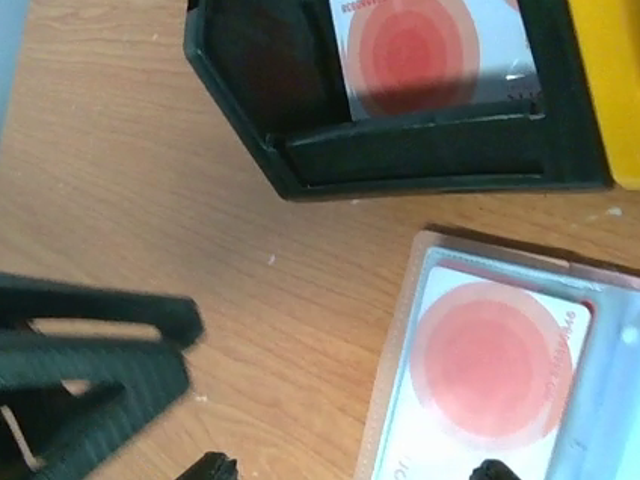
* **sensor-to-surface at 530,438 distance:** 7 in.
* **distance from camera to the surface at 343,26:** 9 in.
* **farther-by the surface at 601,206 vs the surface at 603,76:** 2 in.
